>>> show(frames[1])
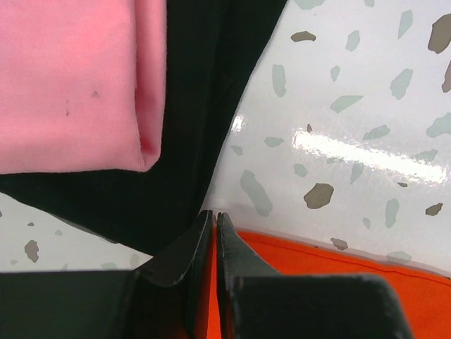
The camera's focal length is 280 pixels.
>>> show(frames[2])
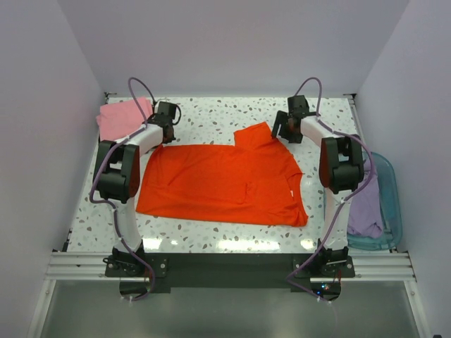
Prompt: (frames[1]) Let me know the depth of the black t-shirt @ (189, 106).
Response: Depth: 138 mm.

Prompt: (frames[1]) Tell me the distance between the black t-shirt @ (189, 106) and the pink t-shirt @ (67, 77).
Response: Straight line: 54 mm.

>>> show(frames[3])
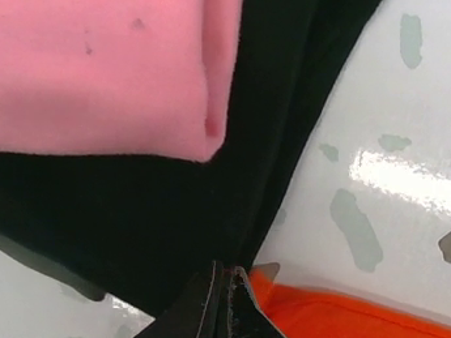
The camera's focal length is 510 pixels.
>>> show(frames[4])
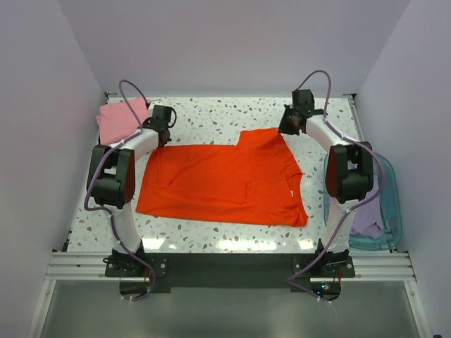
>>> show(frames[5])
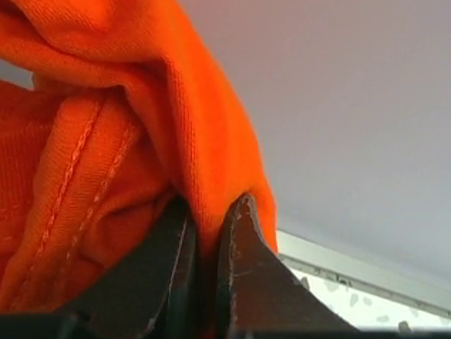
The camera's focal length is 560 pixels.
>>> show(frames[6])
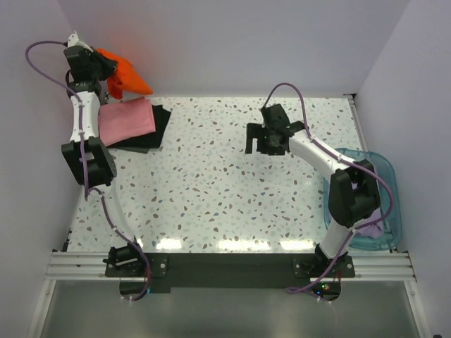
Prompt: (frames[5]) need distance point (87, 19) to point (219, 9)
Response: About 134 mm apart.

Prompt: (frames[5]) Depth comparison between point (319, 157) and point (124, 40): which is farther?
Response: I think point (319, 157).

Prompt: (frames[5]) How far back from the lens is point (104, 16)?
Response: 120 mm or so.

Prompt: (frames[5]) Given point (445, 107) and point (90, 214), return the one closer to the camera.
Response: Point (90, 214).

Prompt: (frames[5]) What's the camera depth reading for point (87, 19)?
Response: Its depth is about 119 mm.

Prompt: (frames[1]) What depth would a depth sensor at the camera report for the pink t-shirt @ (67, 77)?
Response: Maybe 115 mm.

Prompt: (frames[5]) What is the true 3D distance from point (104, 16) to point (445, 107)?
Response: Close to 222 mm.

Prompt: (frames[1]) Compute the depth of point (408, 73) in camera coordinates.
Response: 156 mm.

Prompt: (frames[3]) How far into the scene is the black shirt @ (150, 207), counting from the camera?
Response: 156 mm, roughly.

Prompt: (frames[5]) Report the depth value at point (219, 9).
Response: That's 244 mm.

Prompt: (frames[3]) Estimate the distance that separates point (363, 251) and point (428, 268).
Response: Best guess: 24 mm.

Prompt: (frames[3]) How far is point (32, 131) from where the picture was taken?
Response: Depth: 134 mm.

